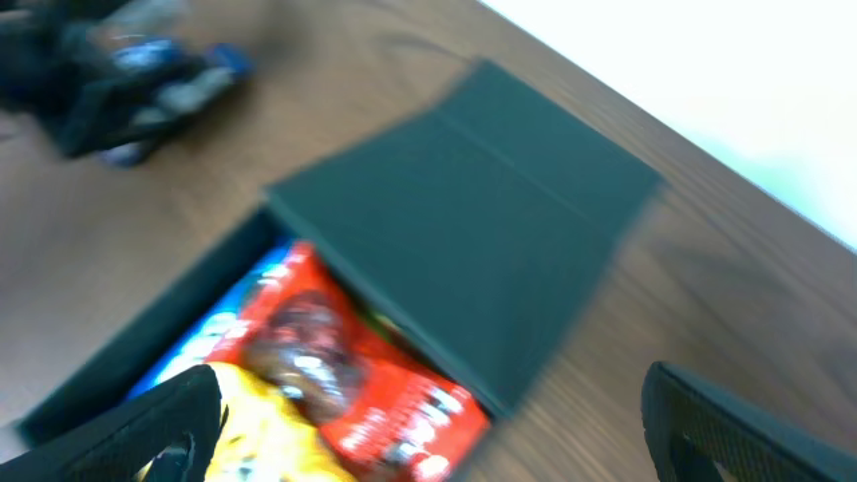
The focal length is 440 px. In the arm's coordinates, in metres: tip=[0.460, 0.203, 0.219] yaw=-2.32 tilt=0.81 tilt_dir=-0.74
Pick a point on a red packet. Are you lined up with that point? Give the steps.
Red packet: pixel (399, 421)
Where the gripper would land if lowered vertically: (425, 408)
Error right in the picture ≈ -0.014 m
Error up in the picture ≈ -0.007 m
Picture right, in the arm's axes = (cos(yaw), sin(yaw)) = (cos(-2.32), sin(-2.32)) = (-0.681, -0.732)
Picture up, in the arm's axes = (-sin(yaw), cos(yaw)) = (0.732, -0.681)
Move = error right × picture right + error up × picture up = -0.014 × (-0.681, -0.732) + (-0.007) × (0.732, -0.681) = (0.004, 0.015) m
New position = tip + move = (0.460, 0.203) + (0.004, 0.015) = (0.464, 0.218) m
Length of the move = √(0.004² + 0.015²) = 0.016 m
Lined up (within 0.02 m)? 0.016 < 0.02, so yes
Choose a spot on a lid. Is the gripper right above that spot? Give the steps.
Lid: pixel (465, 214)
Where the gripper would land if lowered vertically: (425, 408)
Error right in the picture ≈ 0.027 m
Error up in the picture ≈ 0.133 m
Picture right, in the arm's axes = (cos(yaw), sin(yaw)) = (cos(-2.32), sin(-2.32)) = (-0.681, -0.732)
Picture up, in the arm's axes = (-sin(yaw), cos(yaw)) = (0.732, -0.681)
Move = error right × picture right + error up × picture up = 0.027 × (-0.681, -0.732) + 0.133 × (0.732, -0.681) = (0.079, -0.110) m
New position = tip + move = (0.460, 0.203) + (0.079, -0.110) = (0.539, 0.093) m
Length of the move = √(0.079² + (-0.110)²) = 0.135 m
Lined up (within 0.02 m)? 0.135 ≥ 0.02, so no
